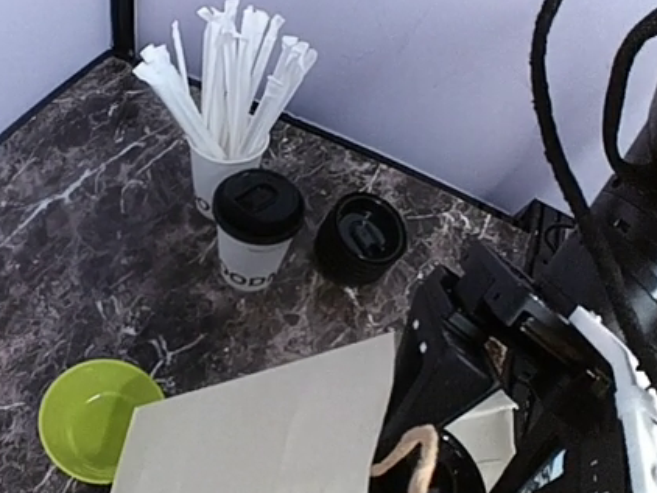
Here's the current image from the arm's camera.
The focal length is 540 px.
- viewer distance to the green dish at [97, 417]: 0.436m.
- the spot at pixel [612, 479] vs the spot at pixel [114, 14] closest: The spot at pixel [612, 479].
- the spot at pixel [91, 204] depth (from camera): 0.594m.
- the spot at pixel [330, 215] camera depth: 0.567m.
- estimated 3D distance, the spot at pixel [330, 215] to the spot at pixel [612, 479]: 0.466m.
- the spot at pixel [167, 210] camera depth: 0.614m.
